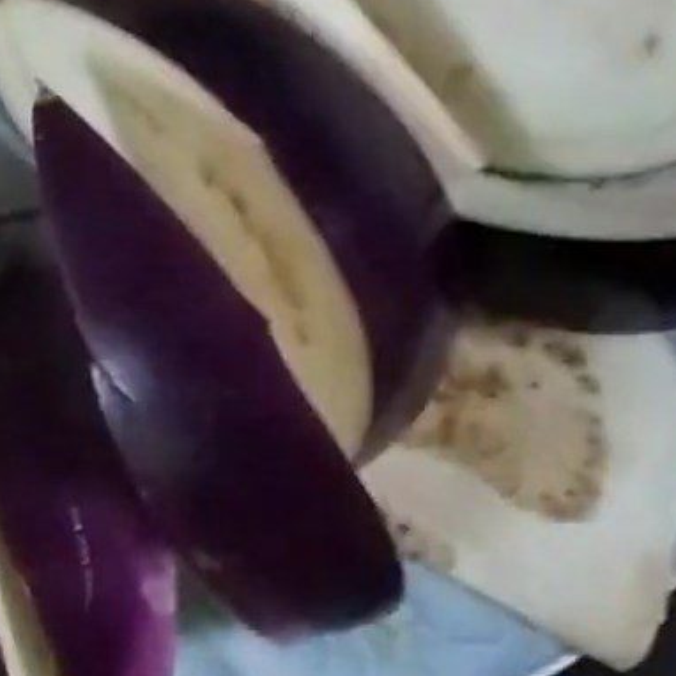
Between the thin eggplant slice at 209,402 and the point at 124,365, the distance is 0.6 inches.
The point at 675,496 and the point at 476,448 are 1.5 inches apart.
The distance from the camera to the point at 476,448 is 21.3 inches.
The camera sees the thin eggplant slice at 209,402 at a depth of 18.5 inches.
The camera sees the point at 675,496 at a depth of 21.5 inches.
The depth of the point at 485,223 is 20.7 inches.
